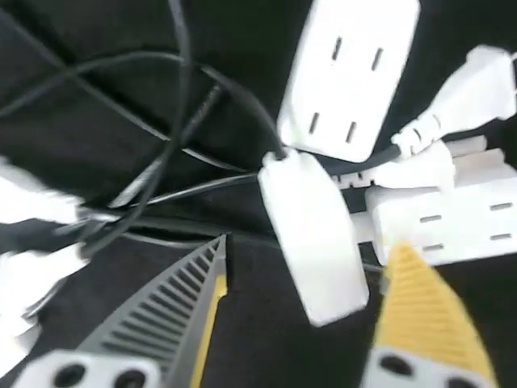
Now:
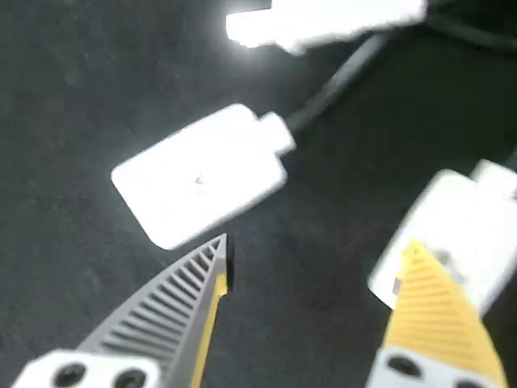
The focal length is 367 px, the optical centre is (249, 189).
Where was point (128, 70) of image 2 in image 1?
out of view
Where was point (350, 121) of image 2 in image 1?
[82, 299]
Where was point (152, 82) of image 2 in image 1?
out of view
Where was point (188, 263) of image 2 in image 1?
on the gripper
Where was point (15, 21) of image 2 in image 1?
out of view
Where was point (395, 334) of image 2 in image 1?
on the gripper
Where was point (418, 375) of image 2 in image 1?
on the gripper
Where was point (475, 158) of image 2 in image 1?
hidden
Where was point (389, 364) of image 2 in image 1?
on the gripper
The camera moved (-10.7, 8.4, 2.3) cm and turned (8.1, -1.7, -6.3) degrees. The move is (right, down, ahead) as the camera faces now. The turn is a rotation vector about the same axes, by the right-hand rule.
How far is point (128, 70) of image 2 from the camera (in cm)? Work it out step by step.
In image 1: out of view, so can't triangulate
Estimated depth ≈ 12.9 cm
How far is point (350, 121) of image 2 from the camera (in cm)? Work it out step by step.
In image 1: (82, 299)
Lens distortion: small
With the camera's turn undone = (82, 299) rotated by (-8.1, 1.7, 6.3) degrees = (73, 337)
Shift in x = 73 − 350 = -277 px
Pixels from centre = 73 − 249 = -176 px
Depth = (focal length × move right − pixels from centre × move ahead) ÷ shift = (367 × (-10.7) − (-176) × 2.3) ÷ (-277) = (-3926.9 − (-404.8)) ÷ (-277) = -3522.1 ÷ (-277) = 12.7 cm
